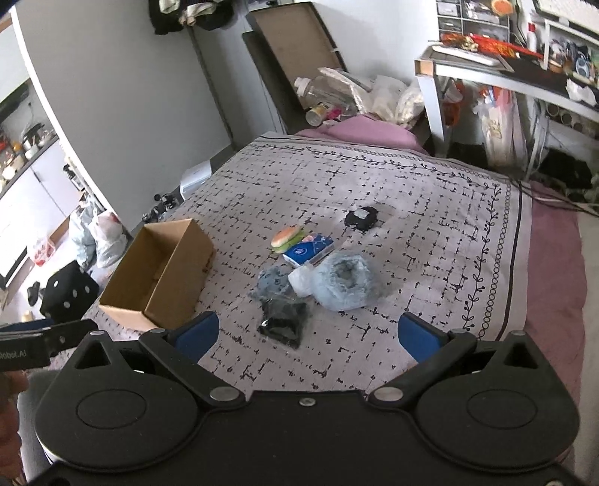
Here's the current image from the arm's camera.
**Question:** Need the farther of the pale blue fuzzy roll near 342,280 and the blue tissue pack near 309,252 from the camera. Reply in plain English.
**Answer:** In terms of distance to the camera, between the pale blue fuzzy roll near 342,280 and the blue tissue pack near 309,252 the larger belongs to the blue tissue pack.

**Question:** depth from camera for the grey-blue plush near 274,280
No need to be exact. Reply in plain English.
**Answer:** The camera depth at the grey-blue plush near 274,280 is 41cm.

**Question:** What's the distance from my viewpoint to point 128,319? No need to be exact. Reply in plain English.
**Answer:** Point 128,319 lies at roughly 38cm from the camera.

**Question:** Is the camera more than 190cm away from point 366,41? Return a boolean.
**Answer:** False

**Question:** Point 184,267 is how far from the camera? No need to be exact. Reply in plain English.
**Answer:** The z-distance from the camera to point 184,267 is 43cm.

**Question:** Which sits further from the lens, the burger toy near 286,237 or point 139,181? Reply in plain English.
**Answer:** Of the pair point 139,181 and the burger toy near 286,237, the one farther out is point 139,181.

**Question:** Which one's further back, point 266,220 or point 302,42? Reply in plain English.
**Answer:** Between point 266,220 and point 302,42, the greater distance from the camera belongs to point 302,42.

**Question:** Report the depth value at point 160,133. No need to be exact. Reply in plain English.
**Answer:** The z-distance from the camera to point 160,133 is 133cm.

